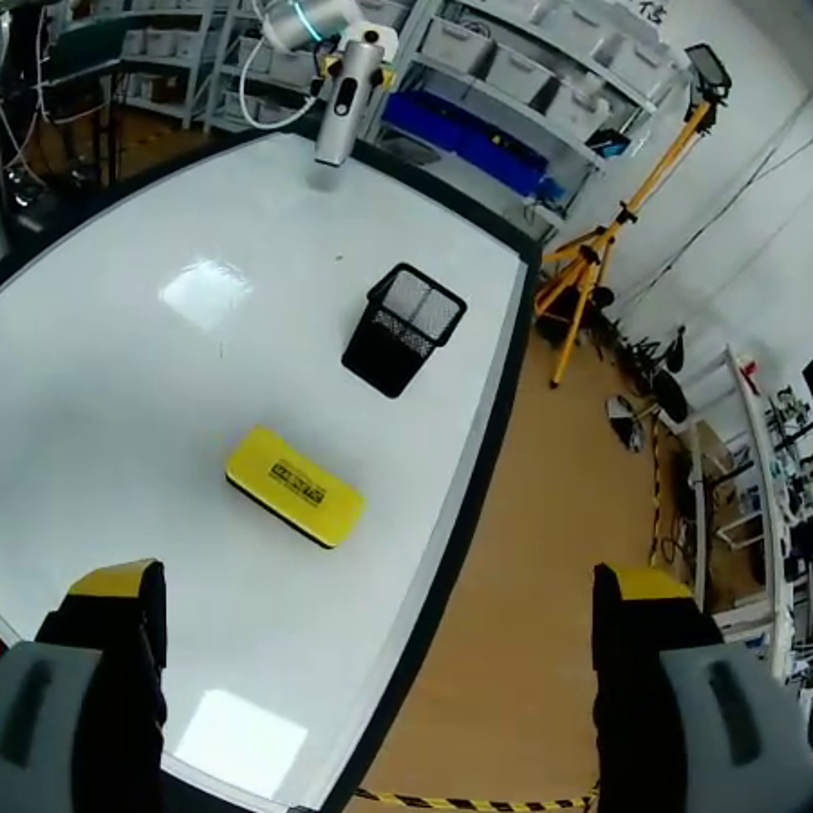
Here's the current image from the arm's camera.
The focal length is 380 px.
Give me a length estimate for the yellow eraser. Round it. Write numbers in words.
Answer: eleven centimetres
